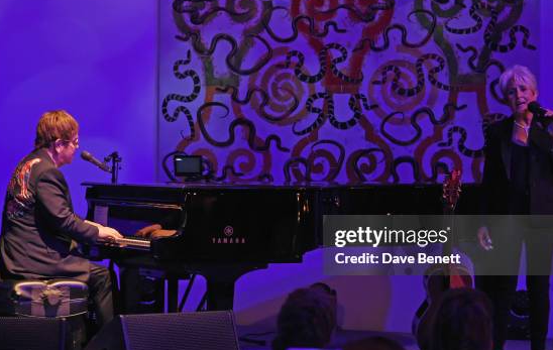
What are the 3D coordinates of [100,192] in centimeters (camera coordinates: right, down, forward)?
(-95, 9, 885)

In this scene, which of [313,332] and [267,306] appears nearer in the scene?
[313,332]

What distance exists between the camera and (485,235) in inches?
323

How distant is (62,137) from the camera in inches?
301

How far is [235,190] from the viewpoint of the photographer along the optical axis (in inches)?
313

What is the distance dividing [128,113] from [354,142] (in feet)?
5.23

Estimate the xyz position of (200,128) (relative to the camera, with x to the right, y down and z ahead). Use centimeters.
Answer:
(-53, -32, 1132)

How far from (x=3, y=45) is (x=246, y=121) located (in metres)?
1.78

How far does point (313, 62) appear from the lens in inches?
439

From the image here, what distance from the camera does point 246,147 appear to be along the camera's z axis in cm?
1127

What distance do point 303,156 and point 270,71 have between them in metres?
0.63

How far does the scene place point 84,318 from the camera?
786 centimetres

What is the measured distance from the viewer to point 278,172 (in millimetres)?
11227

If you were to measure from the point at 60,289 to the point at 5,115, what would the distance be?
14.2 feet

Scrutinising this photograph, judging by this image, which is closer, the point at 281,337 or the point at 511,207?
the point at 281,337

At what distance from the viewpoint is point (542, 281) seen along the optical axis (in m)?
8.06

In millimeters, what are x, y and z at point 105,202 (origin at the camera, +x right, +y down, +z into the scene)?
(-914, 146, 8745)

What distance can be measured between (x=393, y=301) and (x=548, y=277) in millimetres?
3340

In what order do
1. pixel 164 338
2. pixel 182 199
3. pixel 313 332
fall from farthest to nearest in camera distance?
pixel 182 199, pixel 164 338, pixel 313 332

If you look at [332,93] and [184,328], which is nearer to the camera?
[184,328]

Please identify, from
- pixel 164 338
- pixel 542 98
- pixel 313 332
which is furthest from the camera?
pixel 542 98

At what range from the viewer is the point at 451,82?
11.0m

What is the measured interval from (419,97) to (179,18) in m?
1.75
